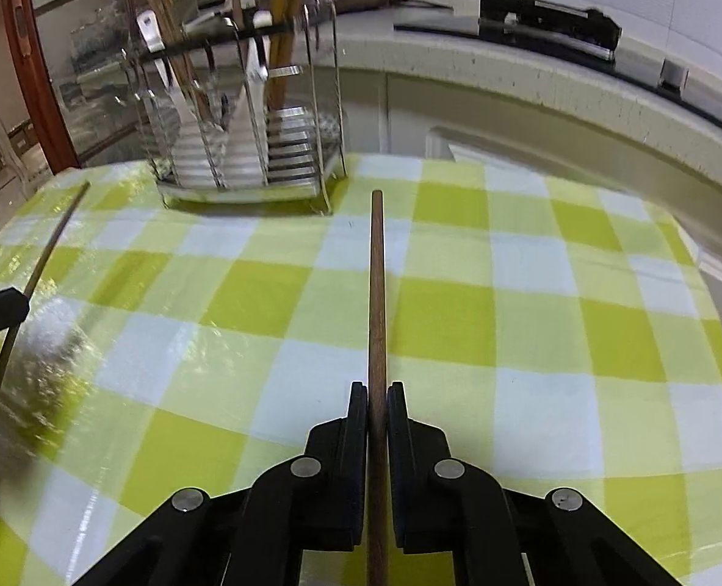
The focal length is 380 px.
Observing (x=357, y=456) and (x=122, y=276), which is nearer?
(x=357, y=456)

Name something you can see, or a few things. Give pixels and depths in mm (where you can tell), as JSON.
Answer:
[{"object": "wire utensil rack", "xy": [251, 144]}, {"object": "checked desk", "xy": [495, 315], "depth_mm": 203}]

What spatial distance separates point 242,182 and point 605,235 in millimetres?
278

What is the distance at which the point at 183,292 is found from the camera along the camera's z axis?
0.230 metres

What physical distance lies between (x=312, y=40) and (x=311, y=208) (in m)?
0.129

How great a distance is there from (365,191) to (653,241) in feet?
0.818

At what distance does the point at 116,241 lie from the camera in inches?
10.97

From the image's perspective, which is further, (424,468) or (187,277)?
(187,277)

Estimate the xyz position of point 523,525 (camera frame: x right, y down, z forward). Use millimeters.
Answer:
(34, 49, 63)

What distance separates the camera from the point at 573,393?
0.165m

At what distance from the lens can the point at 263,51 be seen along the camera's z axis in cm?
18.0

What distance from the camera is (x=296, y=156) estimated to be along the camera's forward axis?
0.781 feet

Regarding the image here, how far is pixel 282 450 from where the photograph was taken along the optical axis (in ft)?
0.516

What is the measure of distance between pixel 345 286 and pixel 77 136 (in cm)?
242.2

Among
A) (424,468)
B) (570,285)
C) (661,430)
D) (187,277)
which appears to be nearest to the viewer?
(424,468)

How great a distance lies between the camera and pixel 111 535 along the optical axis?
0.123 metres

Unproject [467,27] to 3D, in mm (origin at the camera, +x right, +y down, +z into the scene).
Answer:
(140, -362, 402)

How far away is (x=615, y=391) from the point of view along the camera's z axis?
163 mm
